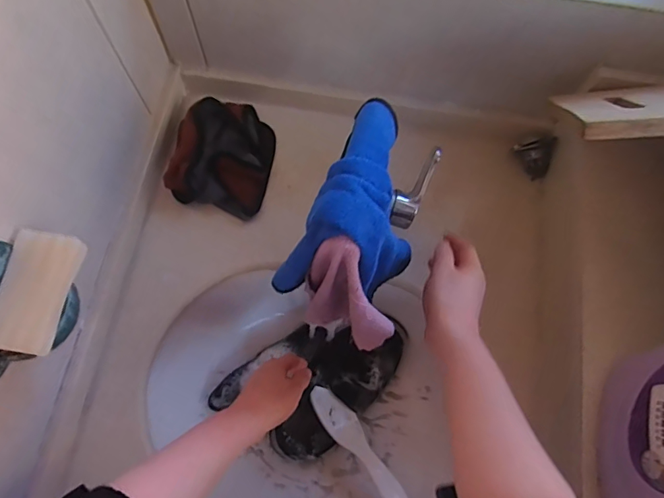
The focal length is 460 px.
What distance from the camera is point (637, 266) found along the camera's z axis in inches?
19.14

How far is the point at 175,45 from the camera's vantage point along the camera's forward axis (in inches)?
23.70

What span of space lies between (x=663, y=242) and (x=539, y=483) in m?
0.307

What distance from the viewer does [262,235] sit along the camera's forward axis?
62.0cm

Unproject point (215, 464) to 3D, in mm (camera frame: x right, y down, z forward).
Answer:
(-107, 198, 413)

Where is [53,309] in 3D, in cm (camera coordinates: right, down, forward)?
(-23.1, 5.0, 37.5)

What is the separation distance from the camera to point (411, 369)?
69.6cm

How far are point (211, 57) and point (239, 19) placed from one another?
86mm

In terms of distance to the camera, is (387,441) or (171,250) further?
(387,441)

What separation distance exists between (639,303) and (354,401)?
37.8 centimetres

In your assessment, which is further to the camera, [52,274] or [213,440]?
[213,440]

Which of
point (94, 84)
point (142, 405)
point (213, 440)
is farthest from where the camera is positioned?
point (142, 405)

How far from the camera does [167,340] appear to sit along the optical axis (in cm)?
58.3

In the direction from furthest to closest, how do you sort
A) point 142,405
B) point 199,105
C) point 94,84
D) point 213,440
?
1. point 199,105
2. point 142,405
3. point 94,84
4. point 213,440

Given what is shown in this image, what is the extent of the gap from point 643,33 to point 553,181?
0.192 meters

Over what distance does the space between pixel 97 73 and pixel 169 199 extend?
18.0cm

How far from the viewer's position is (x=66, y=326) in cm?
39.8

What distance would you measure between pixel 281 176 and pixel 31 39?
12.82 inches

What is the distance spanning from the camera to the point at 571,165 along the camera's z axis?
592mm

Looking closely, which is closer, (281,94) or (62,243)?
(62,243)

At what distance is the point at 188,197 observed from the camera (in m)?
0.600

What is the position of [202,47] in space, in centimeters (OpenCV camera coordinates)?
(-17.0, -26.2, 59.6)

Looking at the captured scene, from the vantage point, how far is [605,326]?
1.583 feet
